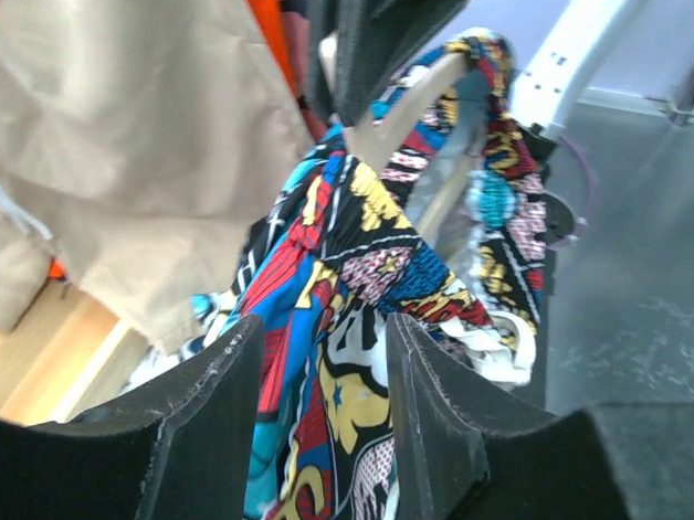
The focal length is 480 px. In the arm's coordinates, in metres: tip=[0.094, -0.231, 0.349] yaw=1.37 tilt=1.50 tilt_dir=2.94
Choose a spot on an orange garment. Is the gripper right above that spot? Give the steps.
Orange garment: pixel (266, 20)
Spot straight below the gripper: (335, 416)
Offset right in the picture ≈ -0.060 m
Offset up in the picture ≈ 0.318 m
Picture right, in the arm's axes = (cos(yaw), sin(yaw)) = (cos(1.37), sin(1.37)) = (0.199, 0.980)
Picture up, in the arm's axes = (-sin(yaw), cos(yaw)) = (-0.980, 0.199)
Move = offset right × picture right + offset up × picture up = -0.060 × (0.199, 0.980) + 0.318 × (-0.980, 0.199) = (-0.324, 0.004) m
New position = tip + move = (0.094, -0.231) + (-0.324, 0.004) = (-0.230, -0.227) m
Distance to move = √((-0.324)² + 0.004²) = 0.324 m
Lined up (within 0.02 m)? 0.324 ≥ 0.02, so no
